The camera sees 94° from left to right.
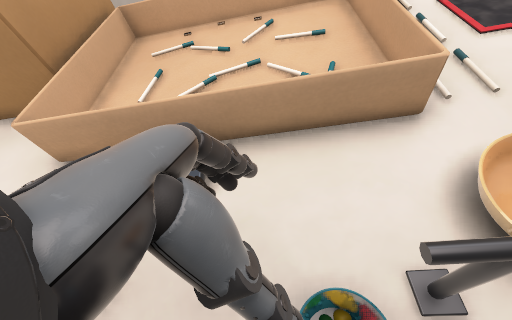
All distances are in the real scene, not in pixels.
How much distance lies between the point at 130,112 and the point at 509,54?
71.3cm

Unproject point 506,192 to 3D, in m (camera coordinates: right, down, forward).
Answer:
(0.312, 0.040, 0.296)

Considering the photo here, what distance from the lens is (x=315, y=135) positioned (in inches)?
16.64

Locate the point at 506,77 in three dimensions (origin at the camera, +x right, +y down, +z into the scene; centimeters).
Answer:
(44.8, -14.7, 42.5)

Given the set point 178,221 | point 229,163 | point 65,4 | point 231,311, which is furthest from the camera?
point 65,4

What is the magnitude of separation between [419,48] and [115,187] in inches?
18.74

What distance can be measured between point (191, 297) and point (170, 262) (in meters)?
0.256

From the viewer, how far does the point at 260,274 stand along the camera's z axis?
0.358 feet

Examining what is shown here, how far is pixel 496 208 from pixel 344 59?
1.307 ft

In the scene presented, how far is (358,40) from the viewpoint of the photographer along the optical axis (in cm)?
56.9

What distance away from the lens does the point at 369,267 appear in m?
0.282

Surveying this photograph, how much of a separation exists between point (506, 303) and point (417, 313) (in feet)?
0.283

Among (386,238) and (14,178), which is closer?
(386,238)

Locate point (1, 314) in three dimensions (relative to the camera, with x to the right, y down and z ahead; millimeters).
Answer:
(-41, 25, 39)

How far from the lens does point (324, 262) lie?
29.4 cm

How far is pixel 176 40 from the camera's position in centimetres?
76.1

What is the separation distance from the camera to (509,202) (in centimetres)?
28.9

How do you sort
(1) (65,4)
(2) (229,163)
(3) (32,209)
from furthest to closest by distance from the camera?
(1) (65,4) > (2) (229,163) > (3) (32,209)

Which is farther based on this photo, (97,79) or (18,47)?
(97,79)

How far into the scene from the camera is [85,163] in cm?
7.3

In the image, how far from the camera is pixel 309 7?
732 millimetres

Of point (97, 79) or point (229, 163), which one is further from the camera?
point (97, 79)

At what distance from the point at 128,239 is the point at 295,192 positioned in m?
0.313
